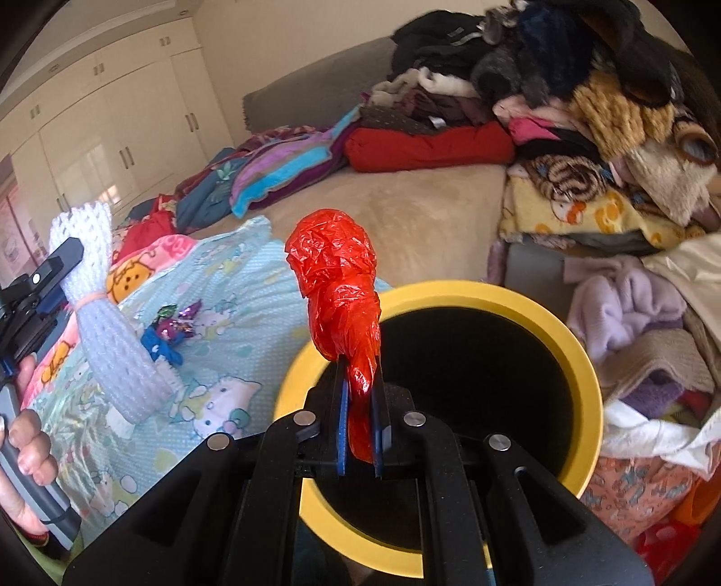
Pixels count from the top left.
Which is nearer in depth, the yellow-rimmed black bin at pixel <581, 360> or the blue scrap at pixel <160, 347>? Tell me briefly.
The yellow-rimmed black bin is in front.
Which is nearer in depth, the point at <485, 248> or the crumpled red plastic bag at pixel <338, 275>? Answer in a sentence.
The crumpled red plastic bag at pixel <338, 275> is in front.
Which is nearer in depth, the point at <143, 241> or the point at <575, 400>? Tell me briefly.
The point at <575, 400> is in front.
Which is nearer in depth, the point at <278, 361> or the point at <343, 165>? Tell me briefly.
The point at <278, 361> is in front.
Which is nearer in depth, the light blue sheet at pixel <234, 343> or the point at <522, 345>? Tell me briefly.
The point at <522, 345> is in front.
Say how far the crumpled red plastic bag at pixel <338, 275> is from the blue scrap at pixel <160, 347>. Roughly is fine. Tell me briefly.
About 34 centimetres, straight-line.
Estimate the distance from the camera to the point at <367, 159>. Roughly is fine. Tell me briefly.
Roughly 75 centimetres from the viewpoint.
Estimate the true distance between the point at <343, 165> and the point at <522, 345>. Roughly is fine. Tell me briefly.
The distance is about 88 centimetres.
